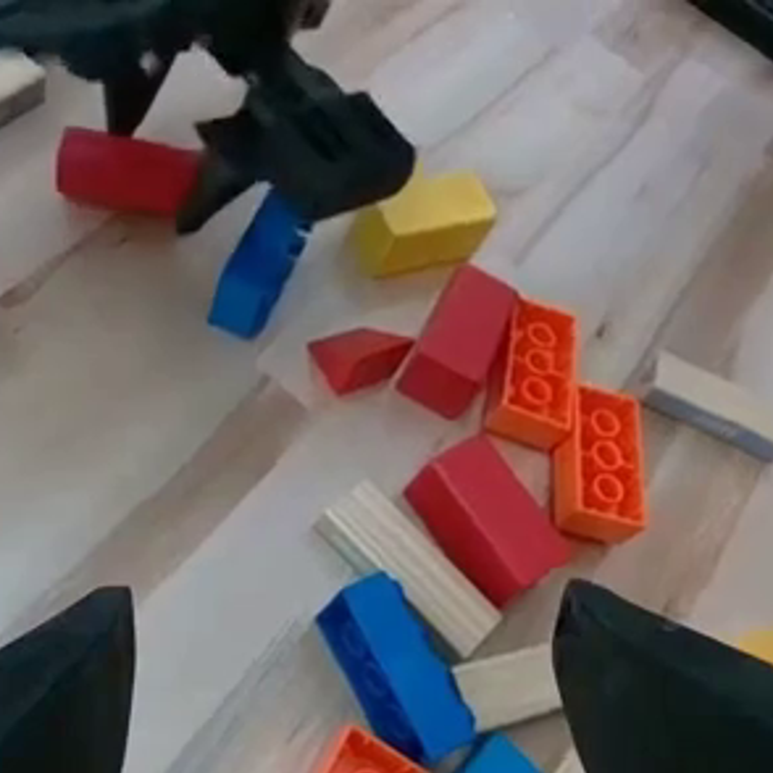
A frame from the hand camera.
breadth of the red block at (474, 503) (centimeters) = 4
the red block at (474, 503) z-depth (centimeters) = 33
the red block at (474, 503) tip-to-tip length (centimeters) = 6
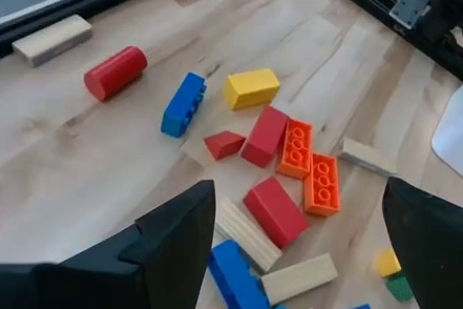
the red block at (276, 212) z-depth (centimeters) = 32
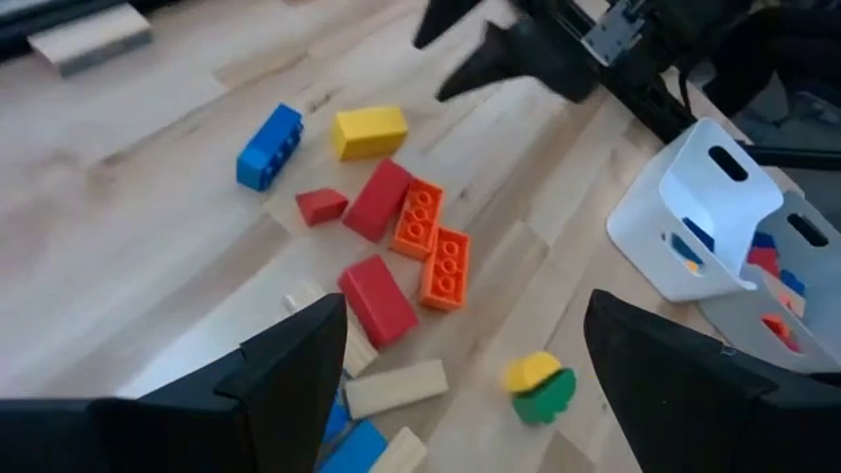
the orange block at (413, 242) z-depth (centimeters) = 35
